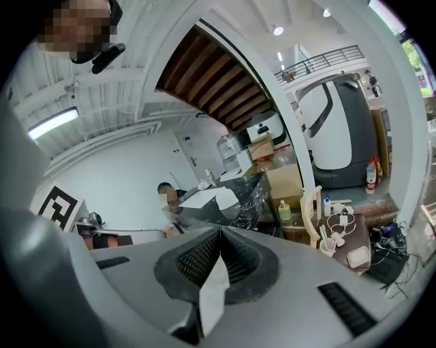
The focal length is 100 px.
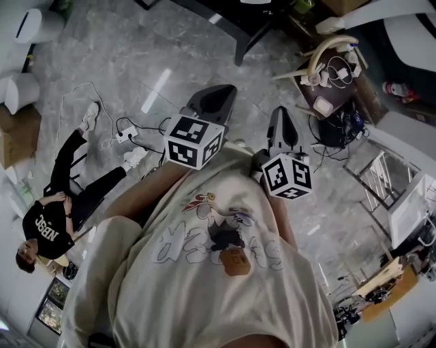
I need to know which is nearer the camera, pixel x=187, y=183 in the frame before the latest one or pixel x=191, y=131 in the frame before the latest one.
The closer one is pixel x=187, y=183 in the frame before the latest one.

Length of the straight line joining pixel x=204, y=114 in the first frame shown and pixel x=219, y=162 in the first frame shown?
Roughly 1.91 m in a straight line.

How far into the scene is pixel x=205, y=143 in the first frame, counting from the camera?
Maybe 3.80 m.

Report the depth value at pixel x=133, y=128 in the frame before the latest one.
Around 1.79 m.

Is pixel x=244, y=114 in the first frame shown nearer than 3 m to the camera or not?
yes

